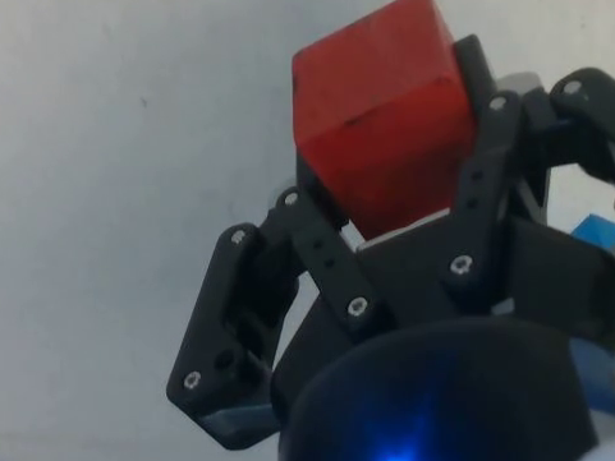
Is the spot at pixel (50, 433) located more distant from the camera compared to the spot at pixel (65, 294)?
yes

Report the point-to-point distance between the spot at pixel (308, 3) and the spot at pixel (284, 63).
35 millimeters

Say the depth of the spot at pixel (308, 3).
368 millimeters

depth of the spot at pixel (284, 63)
390 millimeters

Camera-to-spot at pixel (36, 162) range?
438 millimeters

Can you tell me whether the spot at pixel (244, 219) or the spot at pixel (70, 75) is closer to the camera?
the spot at pixel (70, 75)

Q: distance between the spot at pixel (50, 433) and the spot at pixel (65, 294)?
171 millimeters

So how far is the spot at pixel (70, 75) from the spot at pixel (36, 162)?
65 millimeters

